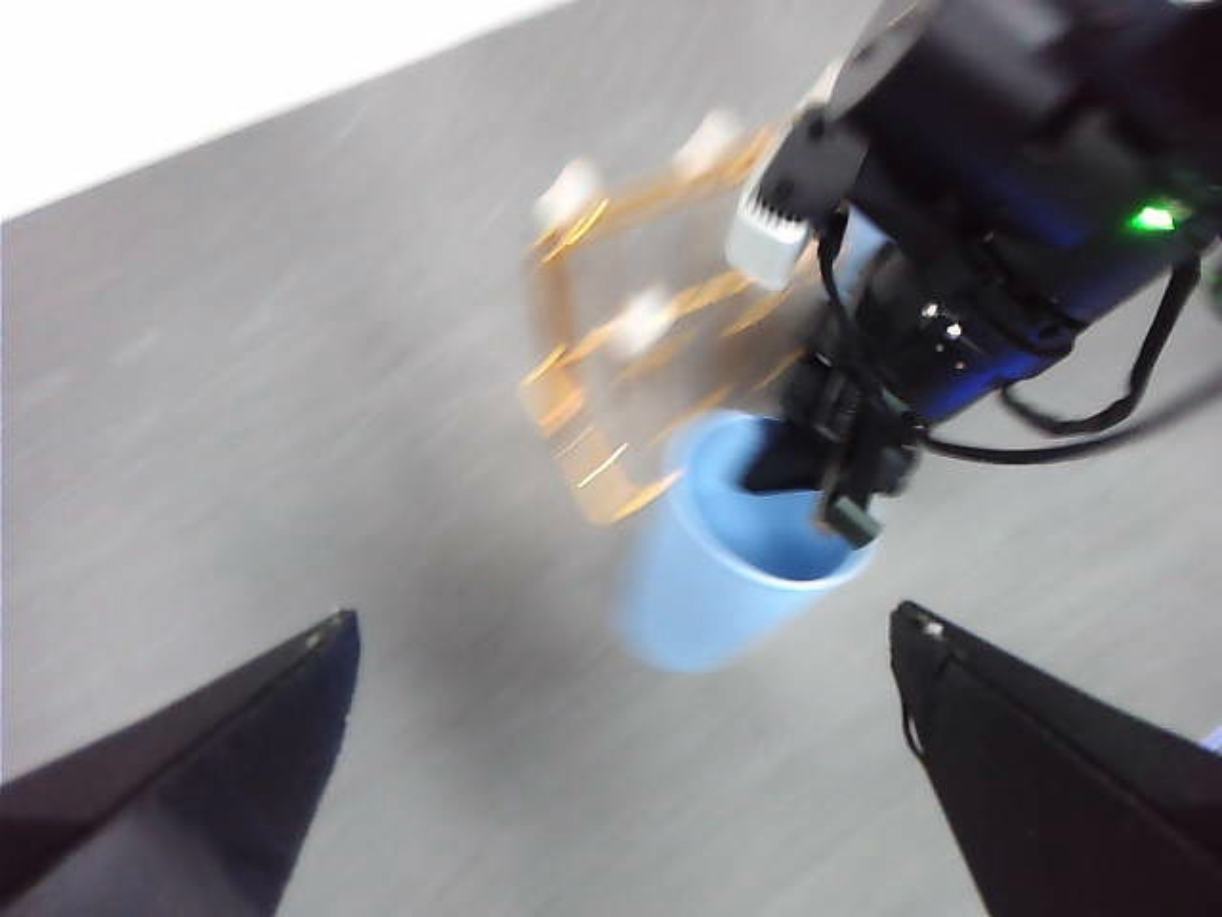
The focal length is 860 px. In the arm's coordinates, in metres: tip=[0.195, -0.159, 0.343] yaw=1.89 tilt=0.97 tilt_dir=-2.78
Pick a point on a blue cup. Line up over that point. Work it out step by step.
Blue cup: at (690, 593)
Going straight down, the gripper lands: below the picture
Offset right in the picture ≈ 0.016 m
Offset up in the picture ≈ 0.127 m
Picture right, in the arm's axes = (cos(yaw), sin(yaw)) = (cos(1.89), sin(1.89)) = (-0.314, 0.949)
Picture up, in the arm's axes = (-sin(yaw), cos(yaw)) = (-0.949, -0.314)
Move = offset right × picture right + offset up × picture up = 0.016 × (-0.314, 0.949) + 0.127 × (-0.949, -0.314) = (-0.126, -0.025) m
Goal = tip + move = (0.195, -0.159) + (-0.126, -0.025) = (0.069, -0.184) m
Length of the move = √((-0.126)² + (-0.025)²) = 0.128 m
Lined up before the move (within 0.02 m)? 0.128 ≥ 0.02, so no
